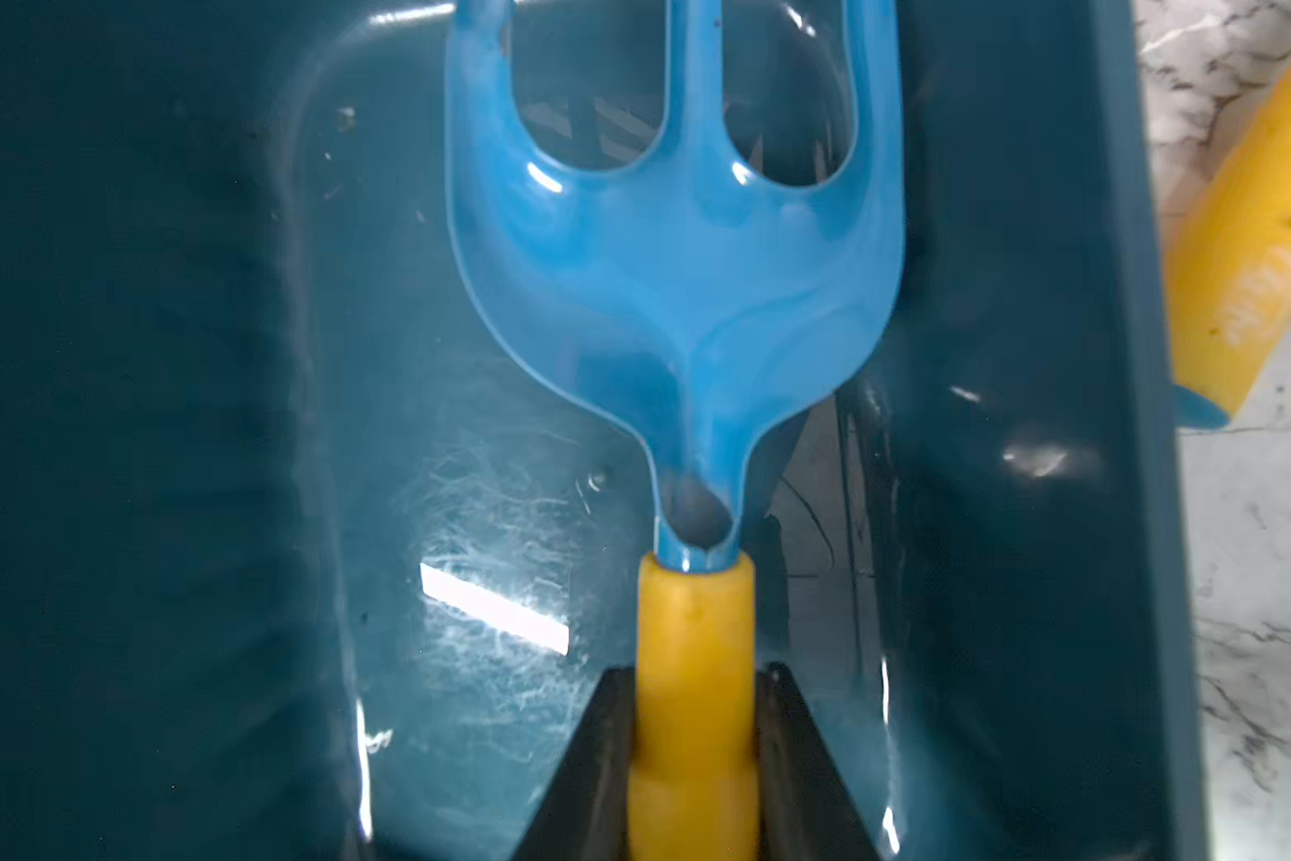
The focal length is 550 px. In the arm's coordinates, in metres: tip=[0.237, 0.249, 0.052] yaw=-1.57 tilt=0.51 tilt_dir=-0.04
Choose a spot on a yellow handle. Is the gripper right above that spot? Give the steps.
Yellow handle: pixel (693, 821)
Spot straight below the gripper: (695, 704)
Error right in the image: about 0.000 m
Error up in the image: about -0.003 m
Image right, in the arm's axes = (cos(yaw), sin(yaw)) = (cos(-1.57), sin(-1.57)) = (0.001, -1.000)
Image up, in the arm's axes = (-sin(yaw), cos(yaw)) = (1.000, 0.001)
Move = error right * image right + error up * image up = 0.000 * (0.001, -1.000) + (-0.003) * (1.000, 0.001) = (-0.003, 0.000) m
Target = tip + move = (0.237, 0.249) + (-0.003, 0.000) = (0.234, 0.249) m
Length of the move = sqrt((-0.003)^2 + 0.000^2) = 0.003 m
Lined up (within 0.02 m)? 0.003 < 0.02, so yes
